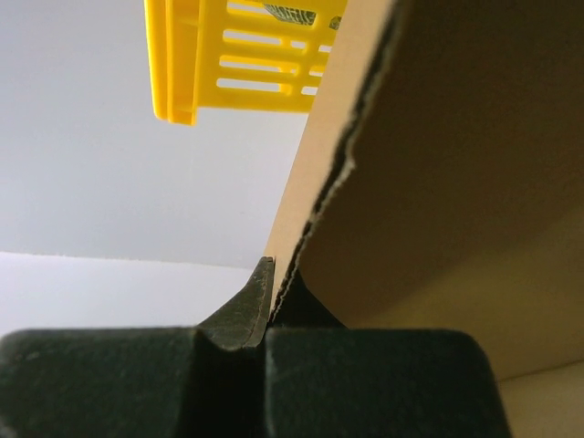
the point at 2,102 camera depth (inches) = 20.3
depth at the point at 29,288 (inches) = 29.9
nearer the camera, the point at 75,26 or the point at 203,165 = point at 75,26
depth at the point at 128,190 (inches) = 27.0
the point at 246,125 distance to camera (inches) = 23.3
the point at 75,26 to the point at 2,102 straight line (inches) = 7.0
measured depth of the point at 242,121 (inches) = 23.0
